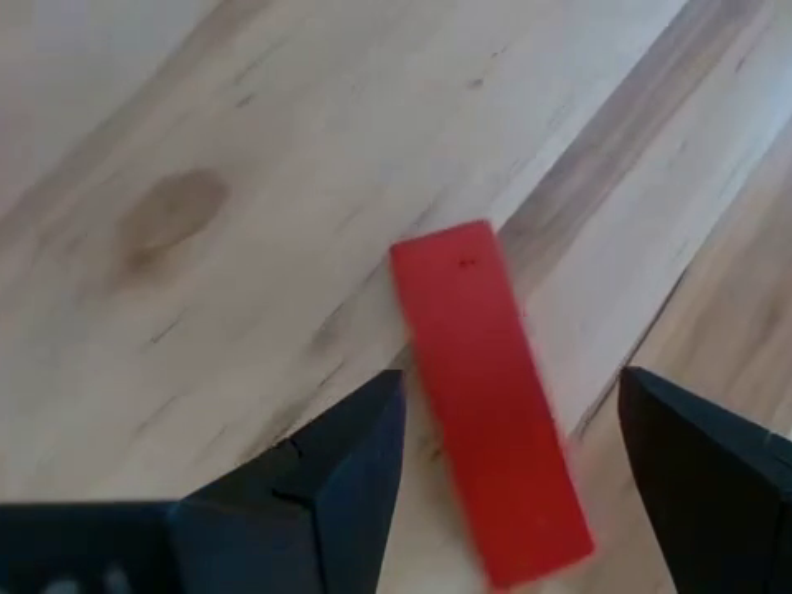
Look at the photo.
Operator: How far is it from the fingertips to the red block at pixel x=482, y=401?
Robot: ~0.010 m.
